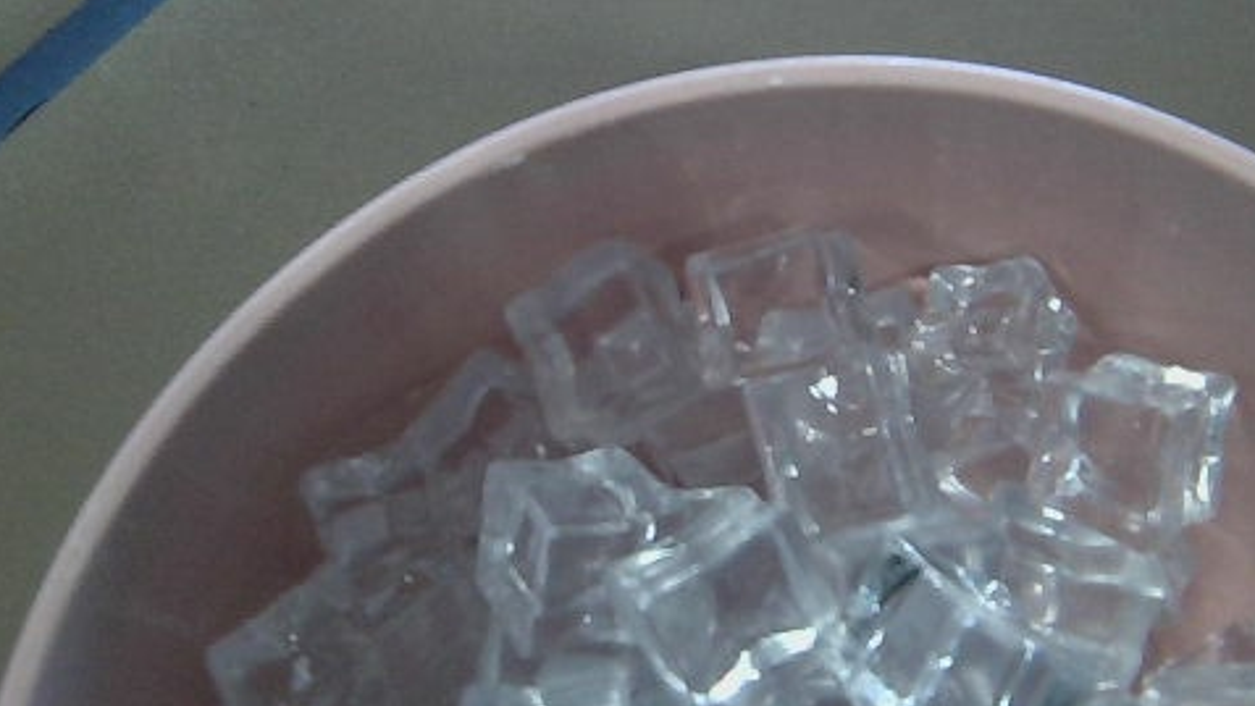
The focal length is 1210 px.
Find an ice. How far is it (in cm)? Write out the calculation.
Pixel: (605, 332)
Edges: (575, 259), (642, 433)
Size in the image = √((642 - 575)² + (433 - 259)²) = 186 px
True size ≈ 2.9 cm
Distance from the camera = focal length · true size / size in the image = 1210 · 2.9 / 186 = 18.9 cm
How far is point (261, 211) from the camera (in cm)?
23.5
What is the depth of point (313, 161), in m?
0.24
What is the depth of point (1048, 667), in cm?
14.9
